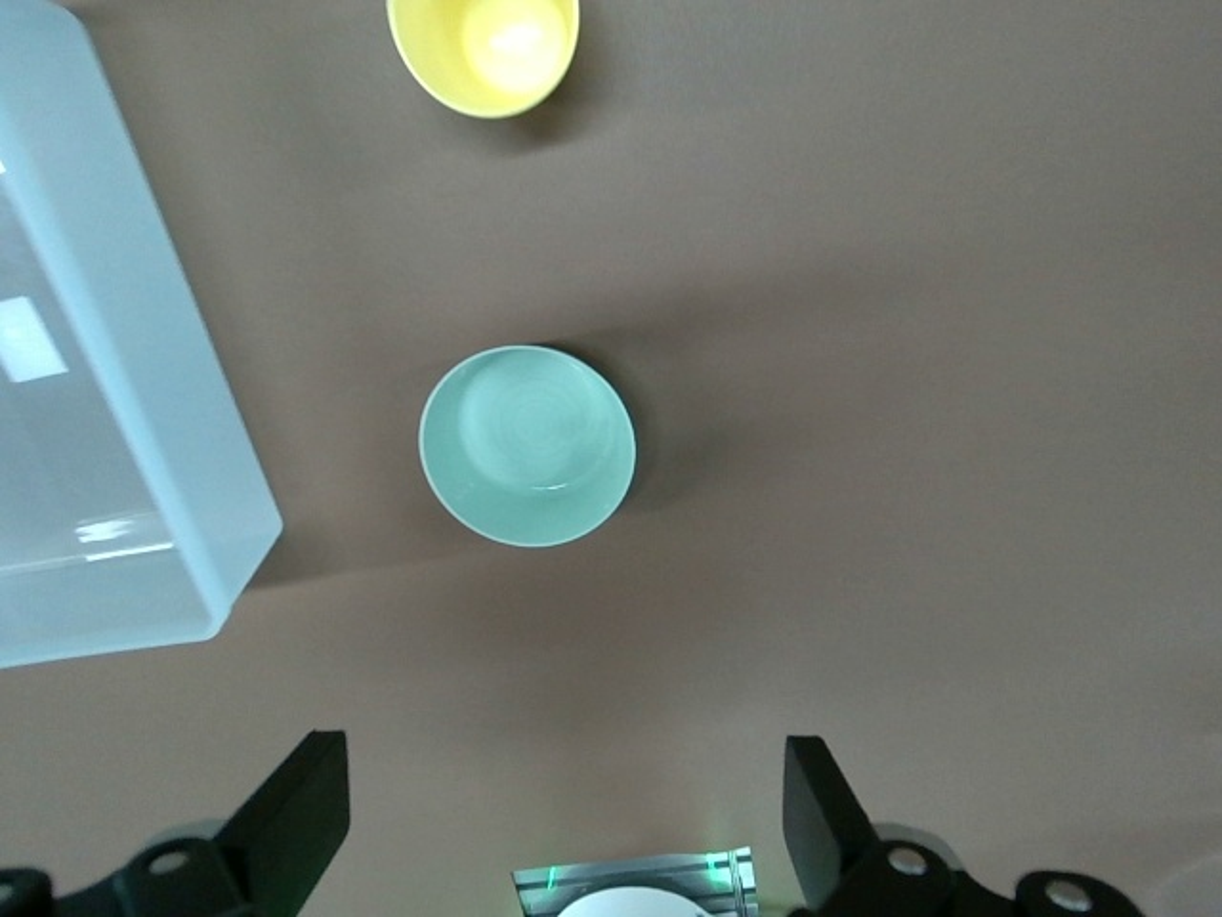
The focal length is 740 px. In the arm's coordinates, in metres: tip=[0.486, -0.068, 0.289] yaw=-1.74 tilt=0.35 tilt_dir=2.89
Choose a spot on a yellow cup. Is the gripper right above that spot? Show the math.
Yellow cup: pixel (482, 50)
Going straight down, the gripper lands at: (611, 360)
Gap right in the image ≈ -0.062 m
Gap up in the image ≈ 0.161 m
Image right, in the arm's axes = (cos(yaw), sin(yaw)) = (cos(-1.74), sin(-1.74)) = (-0.168, -0.986)
Image up, in the arm's axes = (-sin(yaw), cos(yaw)) = (0.986, -0.168)
Move = gap right · image right + gap up · image up = -0.062 · (-0.168, -0.986) + 0.161 · (0.986, -0.168) = (0.169, 0.034) m
New position = tip + move = (0.486, -0.068) + (0.169, 0.034) = (0.655, -0.034) m
Length of the move = √(0.169² + 0.034²) = 0.172 m
Lined up (within 0.02 m)? 0.172 ≥ 0.02, so no
